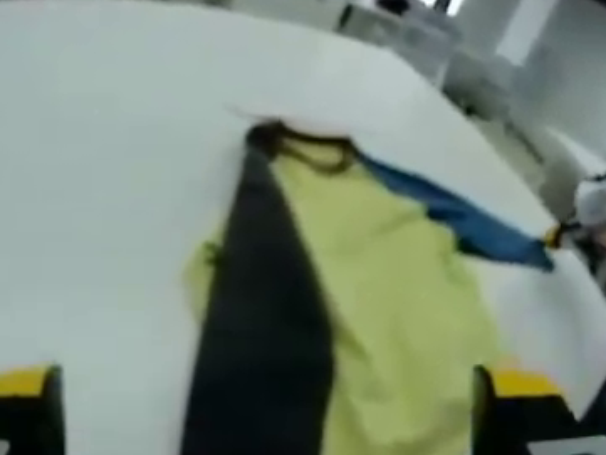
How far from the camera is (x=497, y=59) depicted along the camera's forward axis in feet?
9.942

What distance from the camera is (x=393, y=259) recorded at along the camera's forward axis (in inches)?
15.02

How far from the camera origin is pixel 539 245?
57.1 centimetres

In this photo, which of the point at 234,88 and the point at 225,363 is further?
the point at 234,88

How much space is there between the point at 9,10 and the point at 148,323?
867mm

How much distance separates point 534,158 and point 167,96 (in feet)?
16.727

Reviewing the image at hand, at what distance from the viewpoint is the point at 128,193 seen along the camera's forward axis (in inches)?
12.54

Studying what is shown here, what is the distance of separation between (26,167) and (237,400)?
1.012 ft

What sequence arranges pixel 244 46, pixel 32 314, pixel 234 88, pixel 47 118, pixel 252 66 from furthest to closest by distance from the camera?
pixel 244 46 → pixel 252 66 → pixel 234 88 → pixel 47 118 → pixel 32 314

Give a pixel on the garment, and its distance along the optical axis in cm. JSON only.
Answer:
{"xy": [336, 331], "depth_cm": 28.7}

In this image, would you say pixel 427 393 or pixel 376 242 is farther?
pixel 376 242

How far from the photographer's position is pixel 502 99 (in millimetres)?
2981

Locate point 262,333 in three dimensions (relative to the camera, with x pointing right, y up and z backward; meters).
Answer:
(-0.030, -0.080, -0.262)

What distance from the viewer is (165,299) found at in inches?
10.38

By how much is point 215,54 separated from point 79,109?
1.073ft

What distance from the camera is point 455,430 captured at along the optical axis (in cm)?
25.9

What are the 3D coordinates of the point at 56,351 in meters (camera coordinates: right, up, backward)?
(-0.172, -0.090, -0.197)

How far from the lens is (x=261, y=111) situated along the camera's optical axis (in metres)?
0.515
